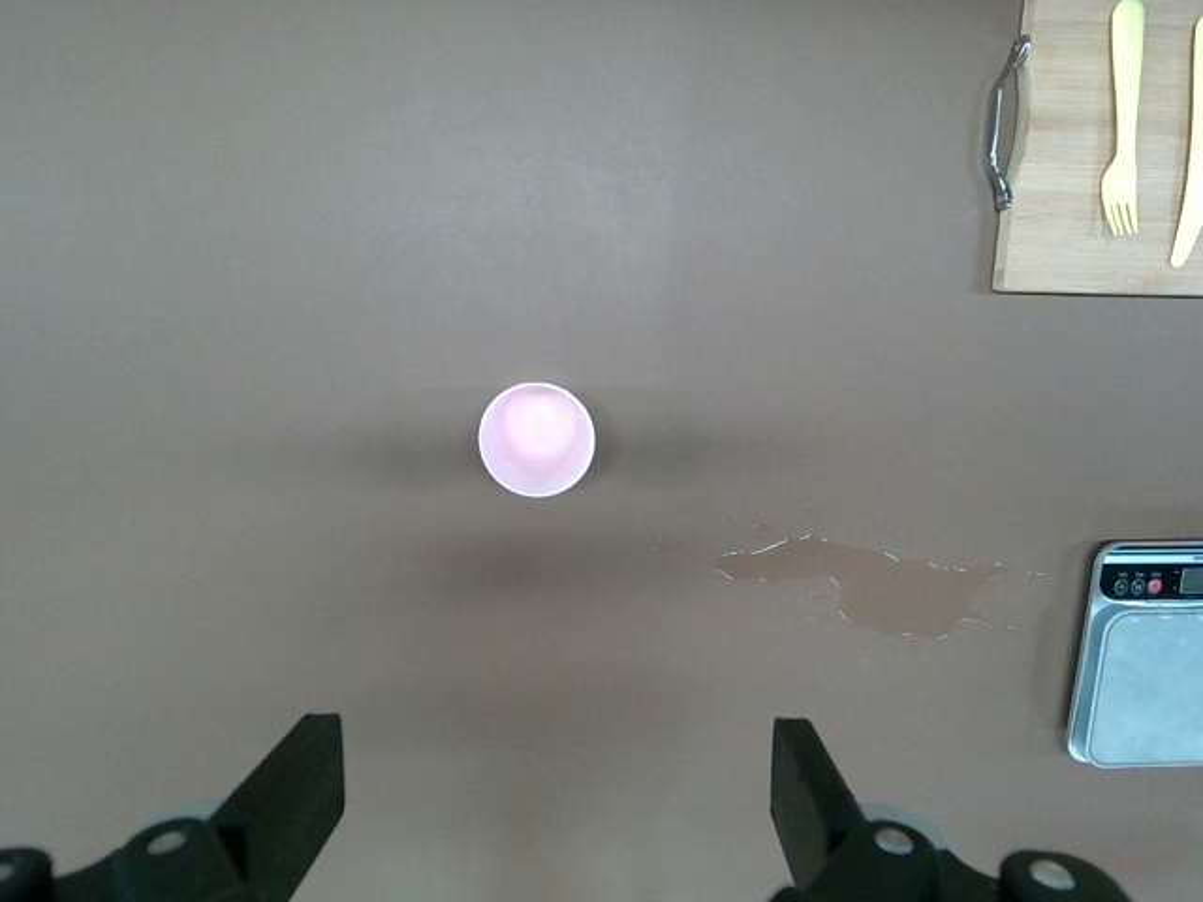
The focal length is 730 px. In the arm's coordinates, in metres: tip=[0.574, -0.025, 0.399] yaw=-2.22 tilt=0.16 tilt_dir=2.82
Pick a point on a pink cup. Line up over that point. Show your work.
Pink cup: at (536, 431)
Spot straight below the gripper: (565, 415)
Error right in the image ≈ -0.022 m
Error up in the image ≈ -0.012 m
Image right, in the arm's axes = (cos(yaw), sin(yaw)) = (cos(-2.22), sin(-2.22)) = (-0.605, -0.797)
Image up, in the arm's axes = (-sin(yaw), cos(yaw)) = (0.797, -0.605)
Move = error right * image right + error up * image up = -0.022 * (-0.605, -0.797) + (-0.012) * (0.797, -0.605) = (0.004, 0.025) m
New position = tip + move = (0.574, -0.025) + (0.004, 0.025) = (0.578, 0.000) m
Length of the move = sqrt(0.004^2 + 0.025^2) = 0.025 m
Already lined up (within 0.02 m)? 0.025 >= 0.02, so no
